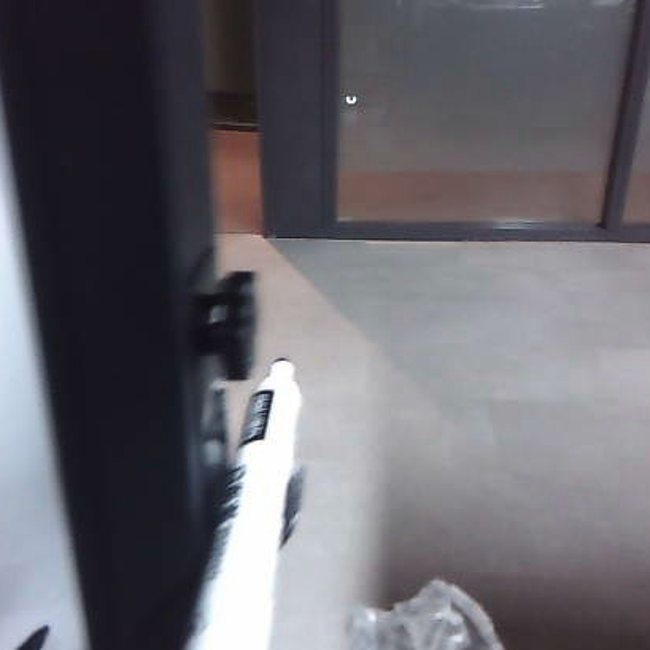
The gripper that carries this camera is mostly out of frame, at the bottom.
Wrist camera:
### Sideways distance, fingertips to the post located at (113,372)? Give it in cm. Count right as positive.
-2.4

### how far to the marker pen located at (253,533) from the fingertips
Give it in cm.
6.6

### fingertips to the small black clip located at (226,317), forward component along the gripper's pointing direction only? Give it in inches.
2.6

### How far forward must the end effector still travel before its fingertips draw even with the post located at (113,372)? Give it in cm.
6.0

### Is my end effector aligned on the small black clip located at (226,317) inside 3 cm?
Yes

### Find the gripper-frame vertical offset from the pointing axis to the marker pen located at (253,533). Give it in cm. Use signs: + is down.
3.7

